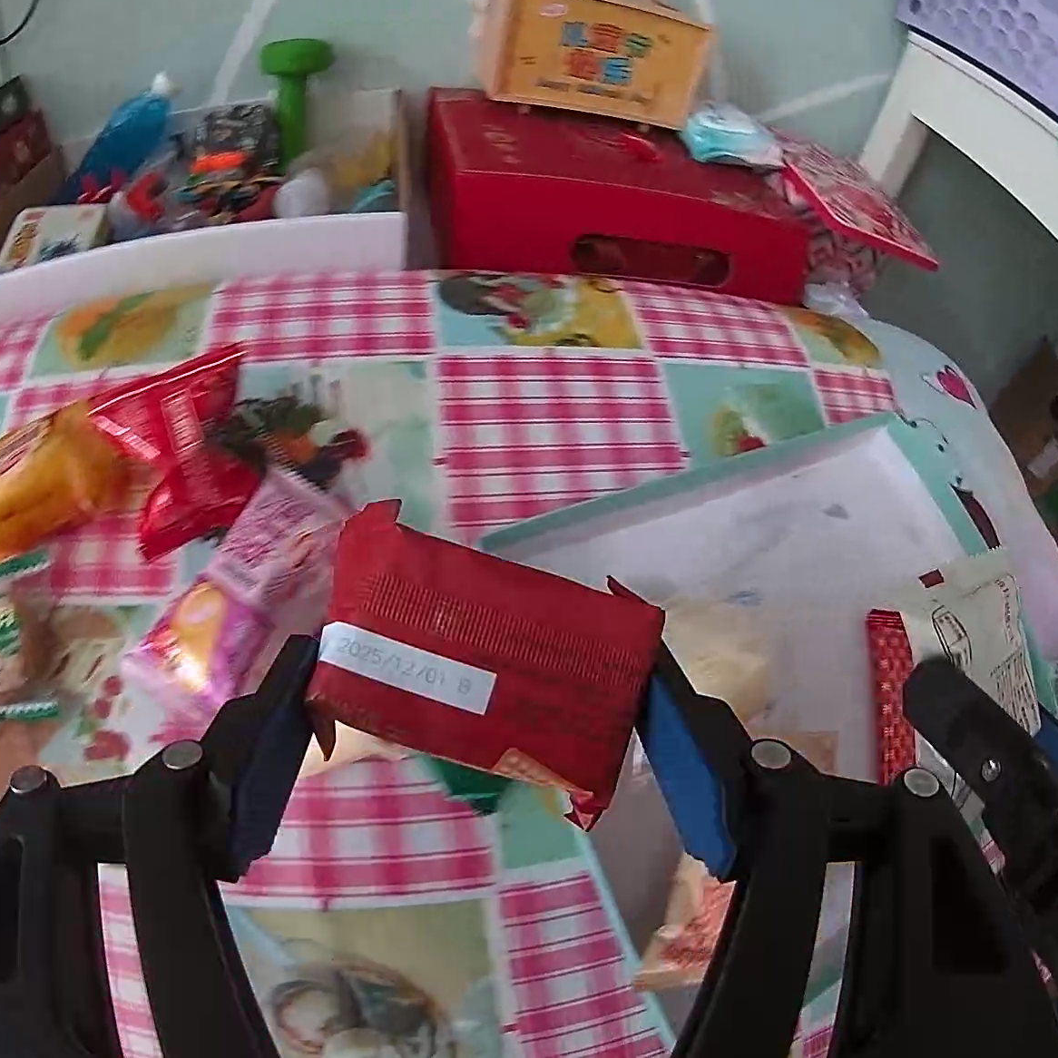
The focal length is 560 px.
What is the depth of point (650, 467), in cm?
27.8
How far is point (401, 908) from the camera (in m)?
0.16
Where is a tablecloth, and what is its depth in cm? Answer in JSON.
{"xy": [553, 422], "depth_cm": 28.1}
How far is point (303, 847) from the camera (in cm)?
17.1
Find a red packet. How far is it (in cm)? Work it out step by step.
Location: (485, 660)
Edges: (441, 759), (513, 563)
Size in pixels = √((513 - 441)² + (759 - 563)²) = 209 px
Real size ≈ 4.0 cm
Depth = focal length · real size / size in pixels = 560 · 4.0 / 209 = 10.7 cm
